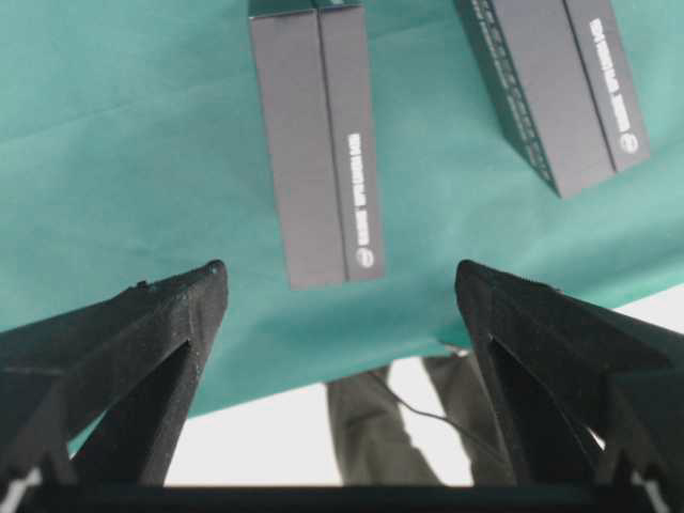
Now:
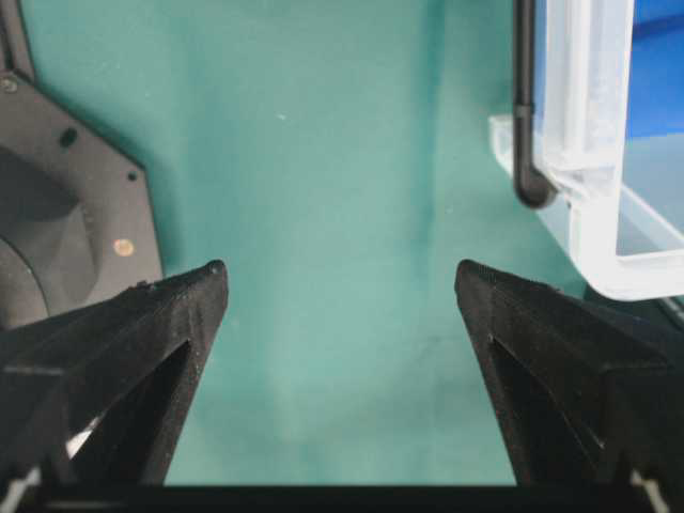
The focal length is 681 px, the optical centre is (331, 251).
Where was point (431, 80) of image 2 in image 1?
out of view
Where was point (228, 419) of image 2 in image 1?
out of view
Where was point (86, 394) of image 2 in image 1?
on the gripper
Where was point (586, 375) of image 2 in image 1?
on the gripper
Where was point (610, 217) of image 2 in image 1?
out of view
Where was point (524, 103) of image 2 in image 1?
out of view
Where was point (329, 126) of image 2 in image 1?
out of view
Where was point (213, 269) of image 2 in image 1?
on the gripper
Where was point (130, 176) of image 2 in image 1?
out of view
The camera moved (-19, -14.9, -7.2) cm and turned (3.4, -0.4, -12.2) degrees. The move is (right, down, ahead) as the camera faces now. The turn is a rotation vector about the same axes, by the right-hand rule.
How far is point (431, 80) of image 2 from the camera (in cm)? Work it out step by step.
Match in image 1: out of view, so can't triangulate
Depth by eye ~ 39.5 cm
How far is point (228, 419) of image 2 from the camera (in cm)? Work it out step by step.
Match in image 1: out of view, so can't triangulate
Depth by eye ~ 49.2 cm
